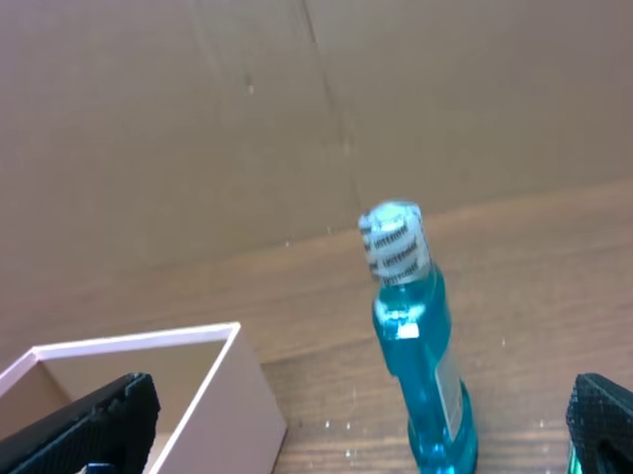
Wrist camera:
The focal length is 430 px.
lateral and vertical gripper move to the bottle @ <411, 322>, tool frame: 2.5 cm to the right, 4.7 cm down
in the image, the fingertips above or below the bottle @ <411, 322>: below
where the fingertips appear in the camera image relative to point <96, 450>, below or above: above
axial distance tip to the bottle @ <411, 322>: 9.4 cm
